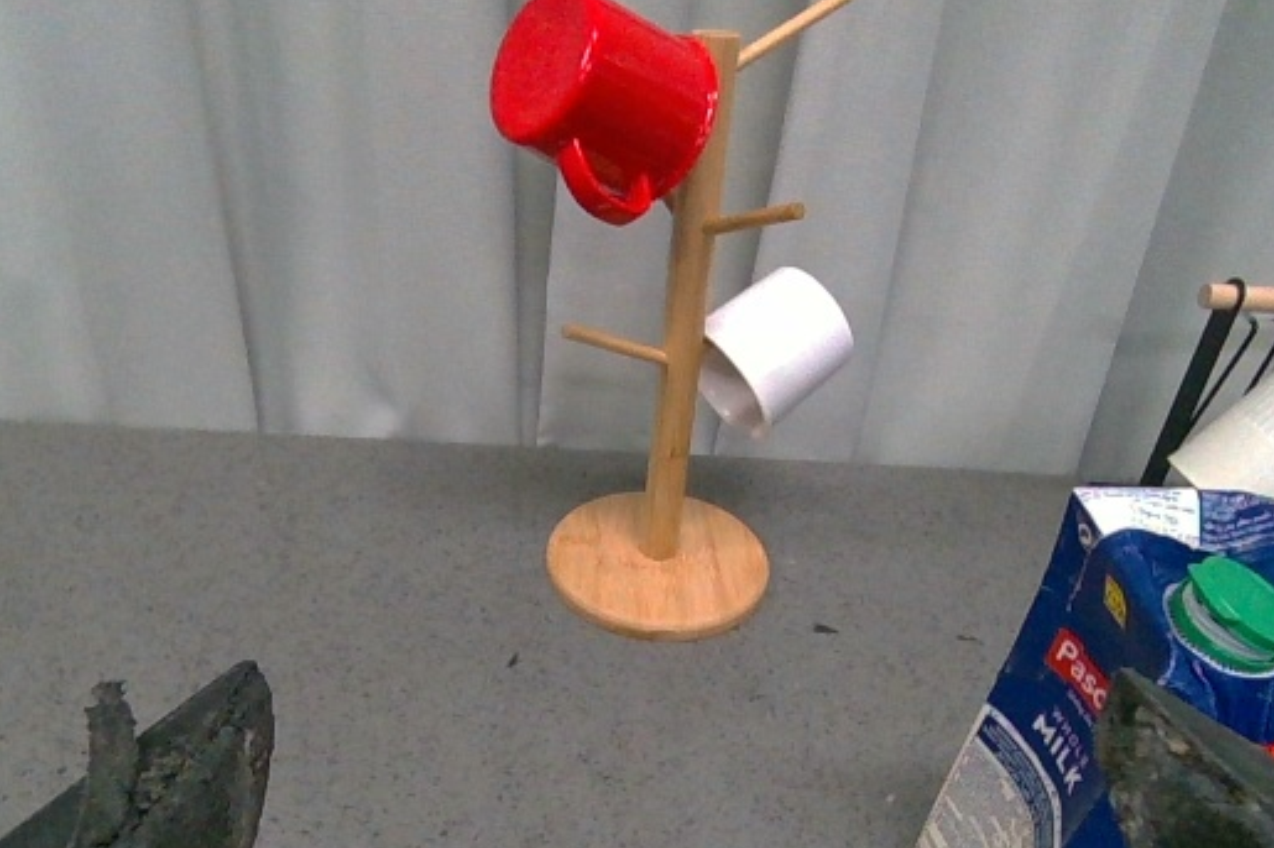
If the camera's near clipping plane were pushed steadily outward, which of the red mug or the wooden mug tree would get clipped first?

the red mug

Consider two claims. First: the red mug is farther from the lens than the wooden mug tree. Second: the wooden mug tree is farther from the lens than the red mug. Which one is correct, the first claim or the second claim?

the second claim

